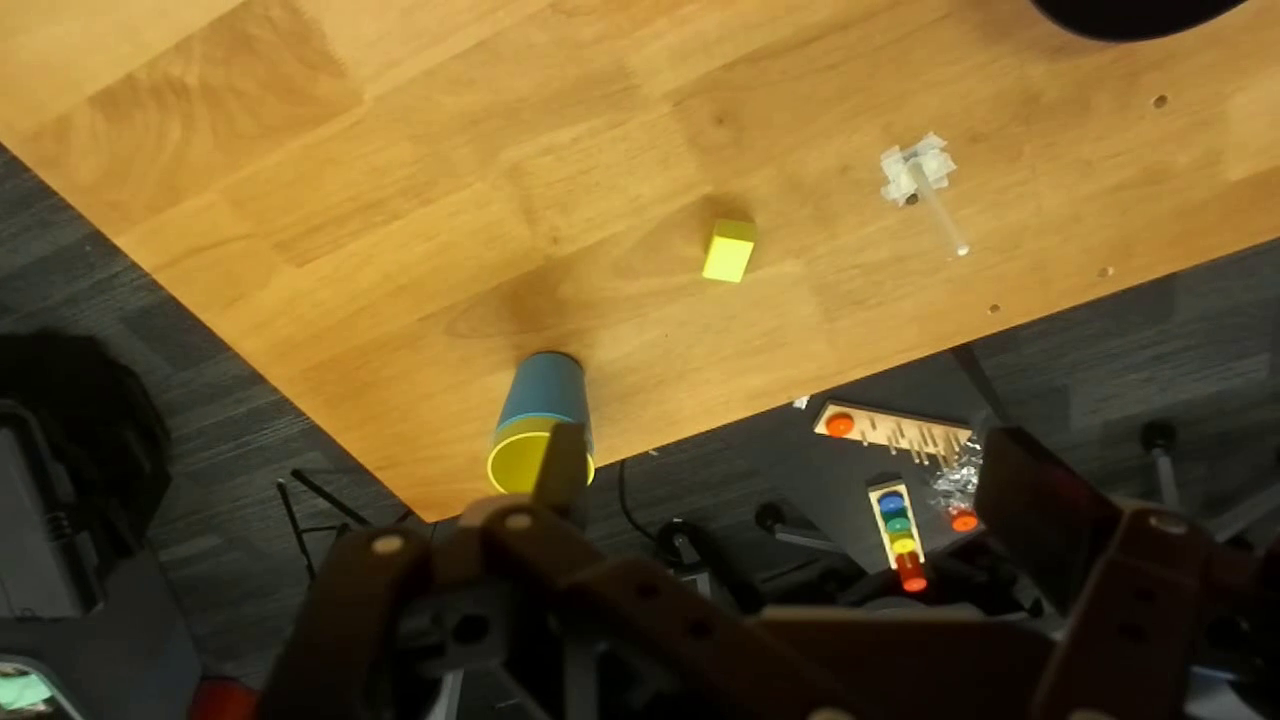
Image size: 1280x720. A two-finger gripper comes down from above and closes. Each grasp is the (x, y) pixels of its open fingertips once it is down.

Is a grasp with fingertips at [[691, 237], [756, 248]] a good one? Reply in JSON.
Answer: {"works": true}

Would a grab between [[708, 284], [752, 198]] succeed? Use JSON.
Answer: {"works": true}

